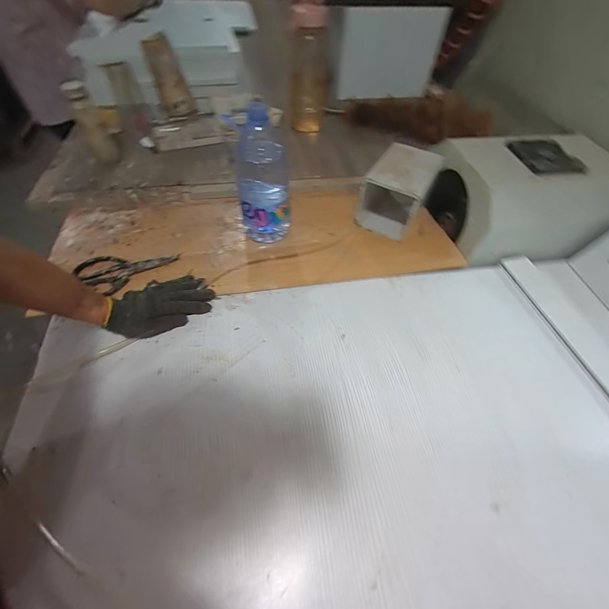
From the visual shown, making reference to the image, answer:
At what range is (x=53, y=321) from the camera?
0.516m

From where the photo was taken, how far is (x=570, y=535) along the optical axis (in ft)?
1.261

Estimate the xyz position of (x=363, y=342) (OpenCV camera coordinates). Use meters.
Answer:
(0.104, 0.068, 0.521)

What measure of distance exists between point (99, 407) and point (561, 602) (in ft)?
2.155

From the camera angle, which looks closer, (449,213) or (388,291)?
(388,291)

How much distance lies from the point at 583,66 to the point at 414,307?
101.6 cm

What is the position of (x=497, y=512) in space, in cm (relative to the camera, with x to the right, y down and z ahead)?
(25.6, 27.5, 39.0)

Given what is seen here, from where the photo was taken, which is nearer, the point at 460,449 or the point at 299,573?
the point at 299,573

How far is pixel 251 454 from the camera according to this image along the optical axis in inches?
16.60

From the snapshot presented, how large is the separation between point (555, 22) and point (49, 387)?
1507 mm

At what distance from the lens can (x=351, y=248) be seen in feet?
2.102

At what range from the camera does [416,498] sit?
0.394 meters

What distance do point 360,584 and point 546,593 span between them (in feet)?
0.735

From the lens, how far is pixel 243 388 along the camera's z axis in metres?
0.475

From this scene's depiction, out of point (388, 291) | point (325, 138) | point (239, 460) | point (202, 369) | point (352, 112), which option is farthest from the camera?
point (352, 112)

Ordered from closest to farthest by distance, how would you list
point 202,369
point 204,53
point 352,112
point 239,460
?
point 239,460
point 202,369
point 352,112
point 204,53

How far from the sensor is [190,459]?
0.416m

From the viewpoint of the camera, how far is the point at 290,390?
47.4cm

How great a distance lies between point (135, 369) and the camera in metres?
0.486

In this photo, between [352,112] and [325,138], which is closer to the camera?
[325,138]

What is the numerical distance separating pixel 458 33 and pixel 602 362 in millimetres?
1093

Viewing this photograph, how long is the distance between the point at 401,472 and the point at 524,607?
7.14 inches

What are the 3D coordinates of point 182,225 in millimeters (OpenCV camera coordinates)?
(-279, -181, 674)
